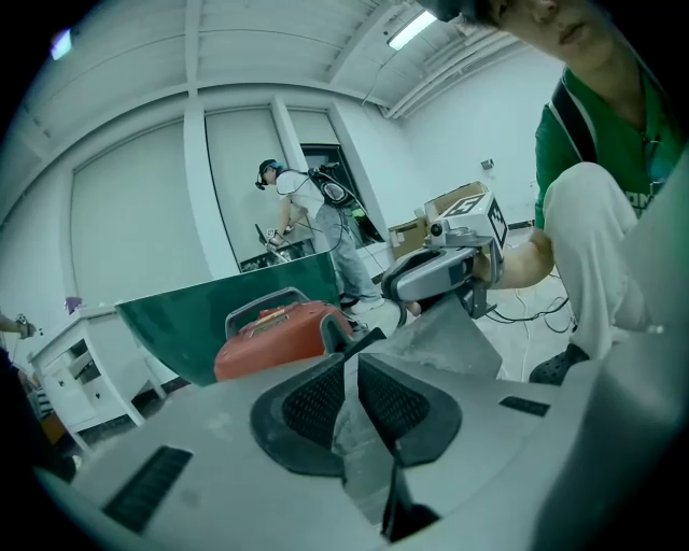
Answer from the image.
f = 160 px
Give me the depth of the green panel at x=216, y=308. I need it in m. Estimated at 0.514 m.
Which is further into the scene, the point at x=207, y=240 or the point at x=328, y=143? The point at x=328, y=143 is the more distant one.
distance camera the point at x=289, y=353
I need it in m. 0.161 m from the camera.
Find the distance between the point at x=491, y=269 and the camera. I need it in m. Its depth is about 0.154 m.
Which lies at the greater depth: the point at x=211, y=257 or the point at x=459, y=205? The point at x=211, y=257, I'd say.
